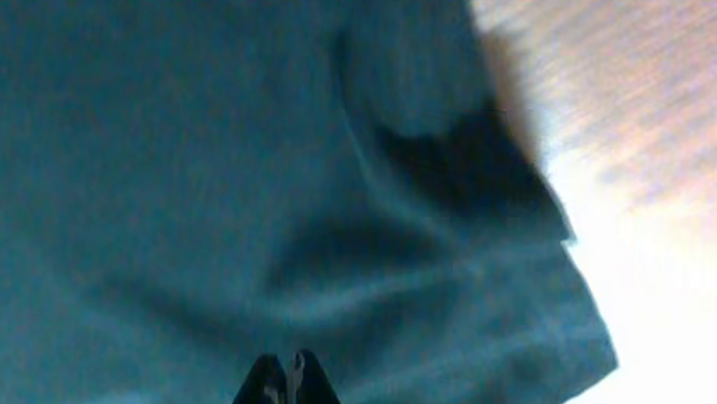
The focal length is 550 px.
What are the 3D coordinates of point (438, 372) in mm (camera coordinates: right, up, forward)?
(32, -69, 229)

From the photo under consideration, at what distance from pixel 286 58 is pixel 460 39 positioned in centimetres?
4.4

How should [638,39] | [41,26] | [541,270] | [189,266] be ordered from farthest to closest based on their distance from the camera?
[541,270], [189,266], [638,39], [41,26]

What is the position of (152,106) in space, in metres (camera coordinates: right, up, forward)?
(-0.056, 0.026, 0.143)

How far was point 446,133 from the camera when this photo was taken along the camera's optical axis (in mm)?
161

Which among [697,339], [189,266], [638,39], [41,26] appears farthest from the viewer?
[697,339]

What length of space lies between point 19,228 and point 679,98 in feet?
0.655

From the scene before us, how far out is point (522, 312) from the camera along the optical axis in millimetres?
212

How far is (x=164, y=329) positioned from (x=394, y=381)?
9.6 centimetres

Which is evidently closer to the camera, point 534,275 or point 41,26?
point 41,26

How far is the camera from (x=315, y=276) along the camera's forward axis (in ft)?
0.614

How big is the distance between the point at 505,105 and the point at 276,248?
0.083 m

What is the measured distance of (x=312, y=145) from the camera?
0.516ft

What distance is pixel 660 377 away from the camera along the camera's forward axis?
25.3cm

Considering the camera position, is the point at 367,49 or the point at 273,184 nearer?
the point at 367,49

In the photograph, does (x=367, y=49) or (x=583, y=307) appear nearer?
(x=367, y=49)

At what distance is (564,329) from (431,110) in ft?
0.386

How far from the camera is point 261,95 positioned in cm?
14.6

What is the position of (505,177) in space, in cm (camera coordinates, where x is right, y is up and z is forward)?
(4.4, 0.7, 17.3)

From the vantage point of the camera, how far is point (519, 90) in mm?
154

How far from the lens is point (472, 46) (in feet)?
0.473

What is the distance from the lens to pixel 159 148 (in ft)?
0.499

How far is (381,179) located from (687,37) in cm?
8.6
